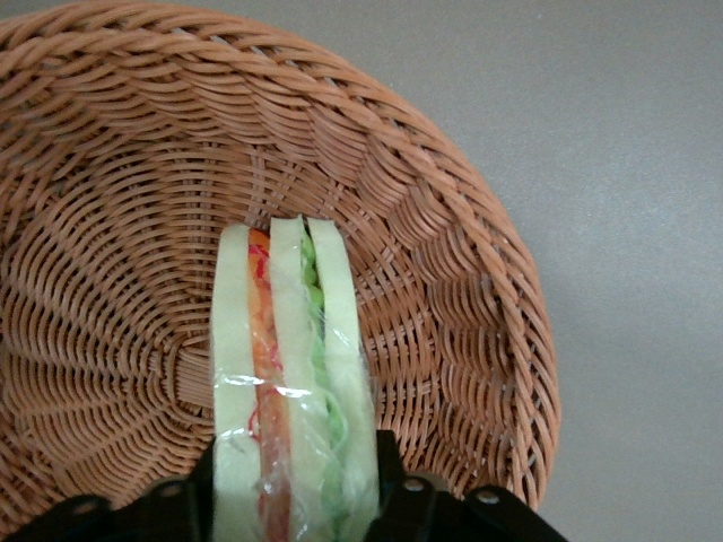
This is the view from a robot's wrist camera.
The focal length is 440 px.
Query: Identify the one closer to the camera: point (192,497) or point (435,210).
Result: It looks like point (192,497) is nearer.
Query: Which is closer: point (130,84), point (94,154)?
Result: Point (130,84) is nearer the lens.
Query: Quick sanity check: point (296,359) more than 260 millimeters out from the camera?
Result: No
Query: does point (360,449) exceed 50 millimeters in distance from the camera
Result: Yes
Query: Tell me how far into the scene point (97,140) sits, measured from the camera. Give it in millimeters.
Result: 180 millimeters.
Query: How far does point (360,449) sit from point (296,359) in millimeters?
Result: 33 millimeters or so.
